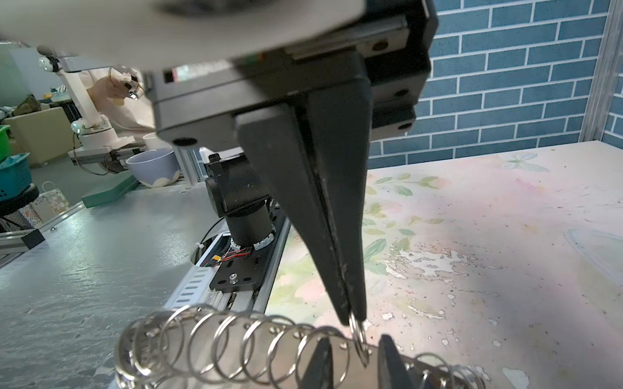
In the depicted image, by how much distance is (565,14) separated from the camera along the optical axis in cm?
52.2

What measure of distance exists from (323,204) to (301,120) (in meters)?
0.03

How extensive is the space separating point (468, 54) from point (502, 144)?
23.5cm

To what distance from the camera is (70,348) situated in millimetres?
372

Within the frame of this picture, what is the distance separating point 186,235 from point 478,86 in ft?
2.29

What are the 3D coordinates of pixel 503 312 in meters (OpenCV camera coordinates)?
(0.206, 0.119, 0.274)

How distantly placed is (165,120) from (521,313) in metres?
0.35

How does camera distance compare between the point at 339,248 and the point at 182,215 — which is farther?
the point at 182,215

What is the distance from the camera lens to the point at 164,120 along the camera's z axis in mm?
84

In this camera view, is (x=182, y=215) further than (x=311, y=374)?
Yes

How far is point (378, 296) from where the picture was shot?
0.33 metres

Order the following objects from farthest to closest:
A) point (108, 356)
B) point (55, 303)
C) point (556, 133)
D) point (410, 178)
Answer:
point (556, 133) > point (410, 178) > point (55, 303) > point (108, 356)

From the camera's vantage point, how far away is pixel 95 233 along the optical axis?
0.63 m

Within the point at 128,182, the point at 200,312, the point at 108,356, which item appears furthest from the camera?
the point at 128,182

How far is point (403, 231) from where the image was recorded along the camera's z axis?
43.0cm

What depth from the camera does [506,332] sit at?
0.26 metres

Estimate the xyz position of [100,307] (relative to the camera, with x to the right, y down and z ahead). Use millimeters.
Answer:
(-279, 143, 424)

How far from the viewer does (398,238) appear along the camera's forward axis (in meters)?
0.42

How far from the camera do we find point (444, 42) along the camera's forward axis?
0.58 metres

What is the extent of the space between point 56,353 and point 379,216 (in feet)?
1.47

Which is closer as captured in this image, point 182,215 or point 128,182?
point 182,215

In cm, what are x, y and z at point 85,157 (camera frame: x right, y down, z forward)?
(-85.4, -13.4, 121.0)

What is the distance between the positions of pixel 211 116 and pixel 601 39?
0.87 meters
